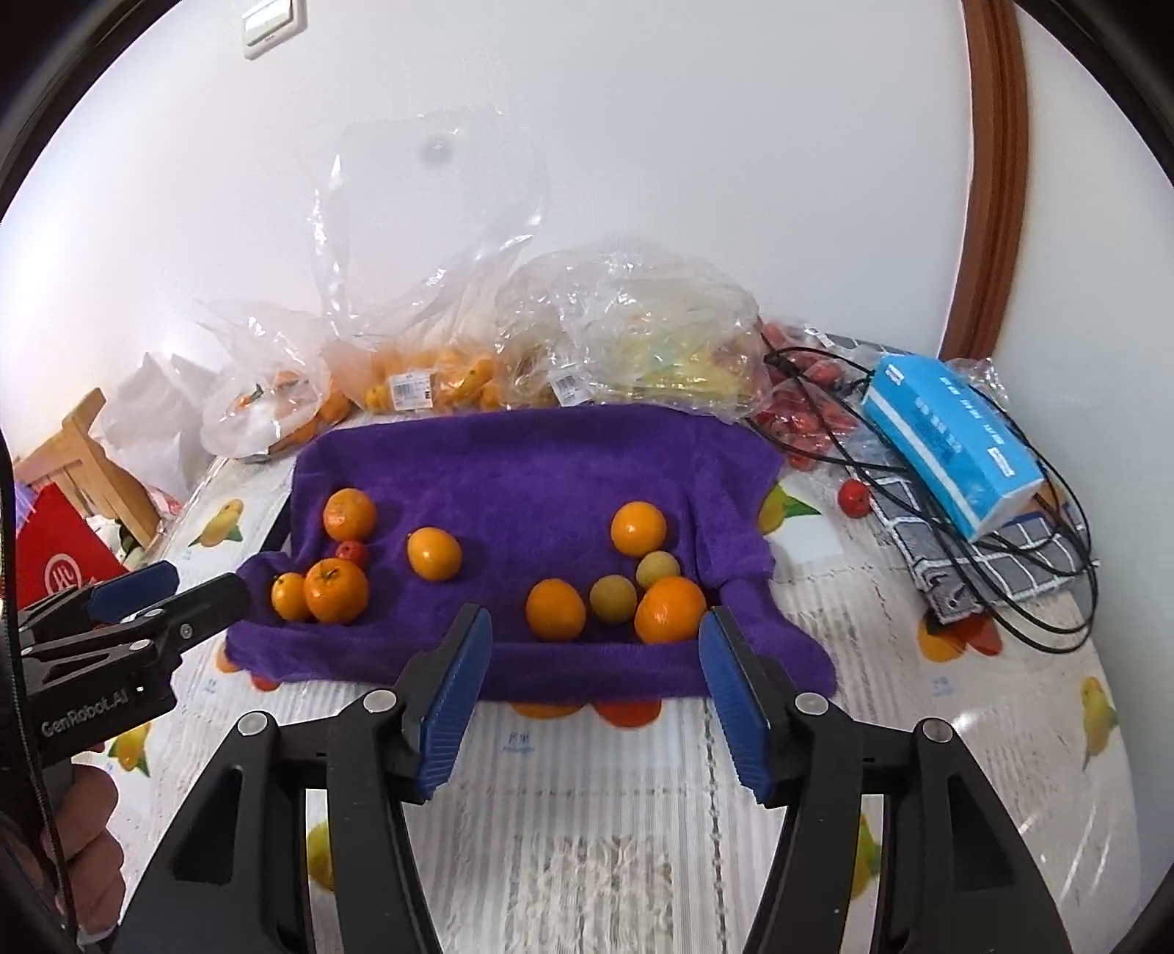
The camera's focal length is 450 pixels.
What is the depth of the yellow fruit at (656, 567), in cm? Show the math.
Real size ≈ 2.5 cm
Opposite edges: (635, 576), (676, 559)
Apparent size = √((676 - 635)² + (576 - 559)²) = 44 px
Distance from the camera = focal length × real size / apparent size = 450 × 2.5 / 44 = 25.6 cm
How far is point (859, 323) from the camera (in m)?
0.460
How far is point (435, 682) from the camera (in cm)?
7.8
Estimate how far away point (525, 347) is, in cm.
35.5
